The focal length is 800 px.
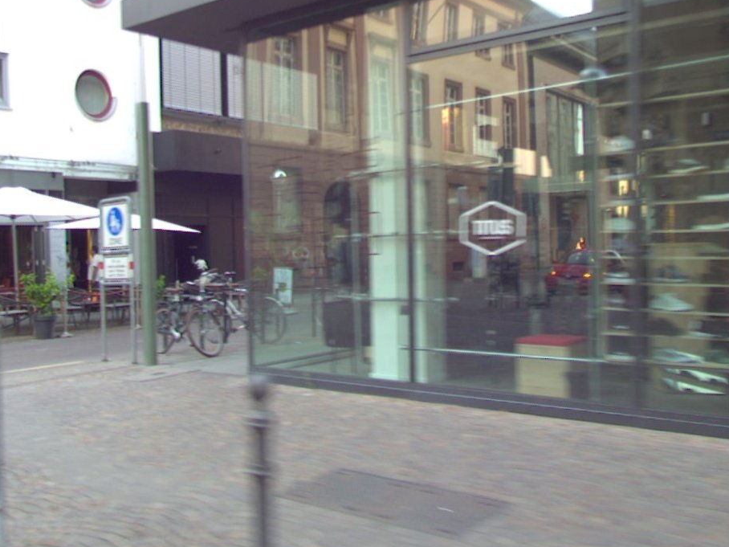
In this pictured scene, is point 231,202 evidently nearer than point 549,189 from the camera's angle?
No

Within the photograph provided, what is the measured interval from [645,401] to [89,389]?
5.59m

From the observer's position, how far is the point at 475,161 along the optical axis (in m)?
7.15

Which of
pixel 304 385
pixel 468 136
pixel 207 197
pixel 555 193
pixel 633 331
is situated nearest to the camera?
pixel 468 136

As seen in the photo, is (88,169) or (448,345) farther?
(88,169)

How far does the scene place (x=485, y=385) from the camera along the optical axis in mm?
7387

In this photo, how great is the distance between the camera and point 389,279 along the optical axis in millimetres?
8169

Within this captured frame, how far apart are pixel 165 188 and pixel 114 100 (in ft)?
8.75

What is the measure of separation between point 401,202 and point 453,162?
0.83m

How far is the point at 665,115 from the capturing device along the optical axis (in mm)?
14944

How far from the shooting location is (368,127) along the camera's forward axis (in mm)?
8044

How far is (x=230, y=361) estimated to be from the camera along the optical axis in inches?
413

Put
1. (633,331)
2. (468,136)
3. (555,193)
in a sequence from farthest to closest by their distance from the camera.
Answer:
1. (555,193)
2. (633,331)
3. (468,136)

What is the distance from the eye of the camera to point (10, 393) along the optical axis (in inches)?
334

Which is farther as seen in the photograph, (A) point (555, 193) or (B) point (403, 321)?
(A) point (555, 193)

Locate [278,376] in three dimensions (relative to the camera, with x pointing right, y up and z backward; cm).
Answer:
(-90, -105, -838)

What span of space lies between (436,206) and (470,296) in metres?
0.97

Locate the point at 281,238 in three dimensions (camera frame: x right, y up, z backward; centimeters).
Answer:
(-224, 93, -2142)

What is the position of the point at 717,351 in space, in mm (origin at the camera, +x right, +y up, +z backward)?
(3135, -674, -7404)

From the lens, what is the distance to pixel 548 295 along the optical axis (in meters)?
11.0

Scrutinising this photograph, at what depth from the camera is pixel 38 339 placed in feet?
46.8

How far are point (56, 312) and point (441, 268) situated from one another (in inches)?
409

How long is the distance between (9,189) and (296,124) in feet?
33.9
